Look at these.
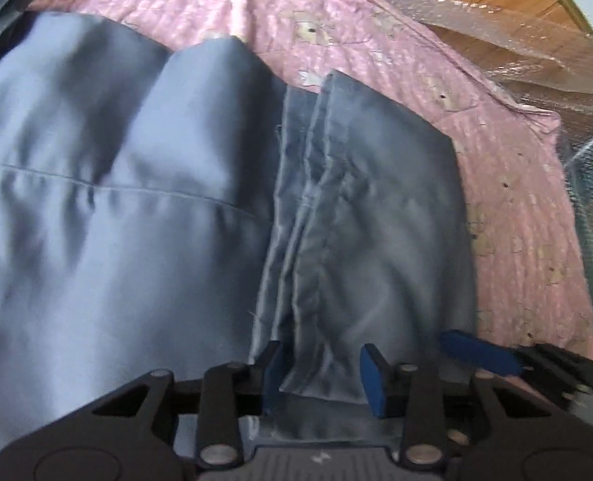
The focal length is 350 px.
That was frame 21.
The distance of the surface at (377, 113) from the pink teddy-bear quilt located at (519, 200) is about 9.2in.
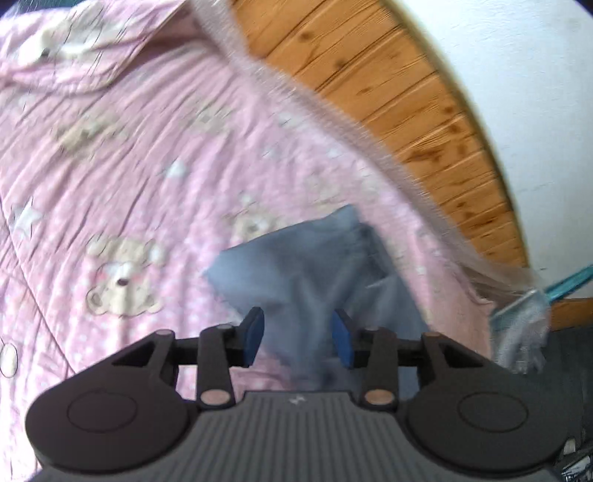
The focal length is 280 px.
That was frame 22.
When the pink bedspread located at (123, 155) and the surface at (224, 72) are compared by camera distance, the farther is the surface at (224, 72).
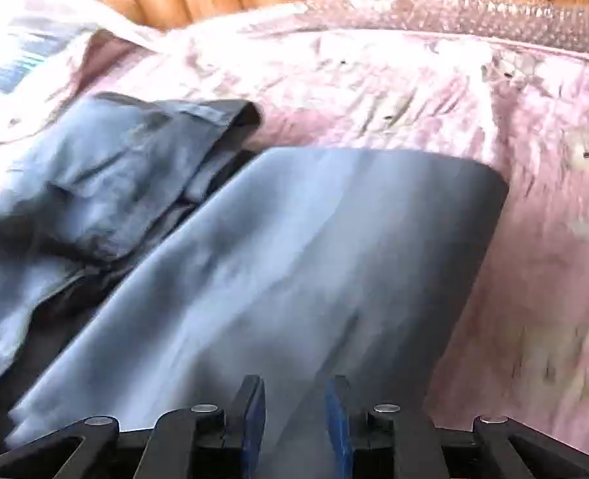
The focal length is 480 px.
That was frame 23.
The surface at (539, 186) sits 11.1in from the camera.
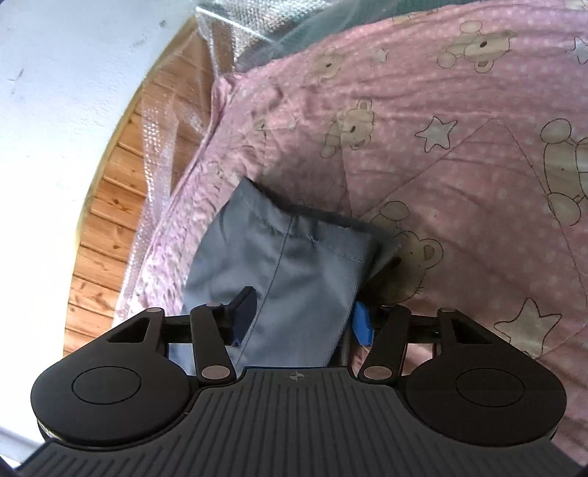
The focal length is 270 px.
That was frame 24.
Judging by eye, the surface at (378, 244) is 5.5in from the camera.
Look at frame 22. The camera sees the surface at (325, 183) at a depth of 14.3in.
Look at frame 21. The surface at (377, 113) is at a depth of 8.3in.
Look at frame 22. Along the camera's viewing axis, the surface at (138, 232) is 6.6in out.
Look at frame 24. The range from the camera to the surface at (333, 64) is 10.8in.
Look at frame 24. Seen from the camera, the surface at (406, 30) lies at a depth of 7.8in.
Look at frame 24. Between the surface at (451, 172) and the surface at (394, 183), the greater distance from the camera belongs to the surface at (394, 183).
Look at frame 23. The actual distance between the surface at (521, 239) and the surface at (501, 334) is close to 2.5in.
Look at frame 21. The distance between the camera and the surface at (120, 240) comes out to 5.1in.
